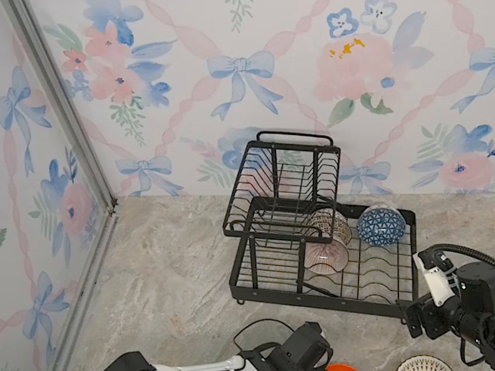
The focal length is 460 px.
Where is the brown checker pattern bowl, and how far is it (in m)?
(341, 229), 1.112 m
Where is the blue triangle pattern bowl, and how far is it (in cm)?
(379, 225), 113.3 cm
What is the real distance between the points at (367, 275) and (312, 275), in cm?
12.7
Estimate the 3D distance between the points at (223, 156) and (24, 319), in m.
0.571
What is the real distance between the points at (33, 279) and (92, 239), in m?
0.288
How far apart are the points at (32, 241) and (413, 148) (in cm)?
88.6
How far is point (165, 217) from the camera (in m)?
1.193
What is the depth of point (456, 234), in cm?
116.5
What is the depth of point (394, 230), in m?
1.121
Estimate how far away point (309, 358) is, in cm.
71.7
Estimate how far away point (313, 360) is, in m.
0.722
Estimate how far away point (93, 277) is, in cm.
109.3
